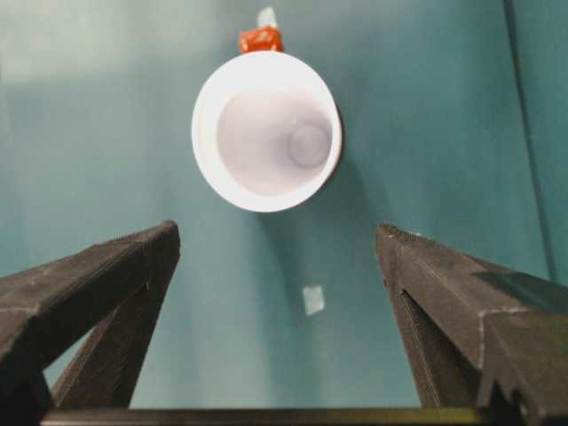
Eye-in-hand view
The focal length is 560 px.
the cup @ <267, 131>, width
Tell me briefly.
The span of the cup @ <267, 131> from edge to edge is 7.3 cm.
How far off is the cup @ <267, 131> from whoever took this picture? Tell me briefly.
The distance from the camera to the cup @ <267, 131> is 32.5 cm.
